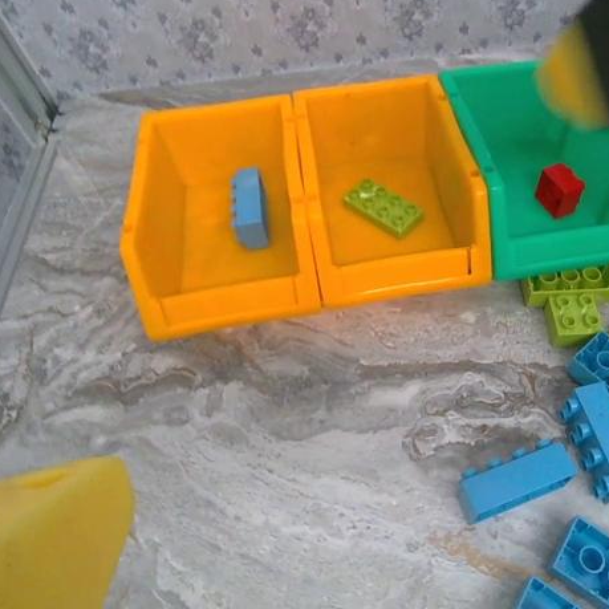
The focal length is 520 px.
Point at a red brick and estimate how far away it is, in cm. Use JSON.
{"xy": [560, 189], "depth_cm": 41.2}
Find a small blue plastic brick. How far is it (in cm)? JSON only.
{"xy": [251, 210], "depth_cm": 40.5}
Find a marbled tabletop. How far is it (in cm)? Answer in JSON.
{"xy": [283, 425], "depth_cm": 34.3}
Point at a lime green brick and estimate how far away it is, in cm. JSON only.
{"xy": [384, 207], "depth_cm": 43.0}
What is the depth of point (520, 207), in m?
0.440
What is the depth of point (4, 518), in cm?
6.8
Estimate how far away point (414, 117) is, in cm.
44.4
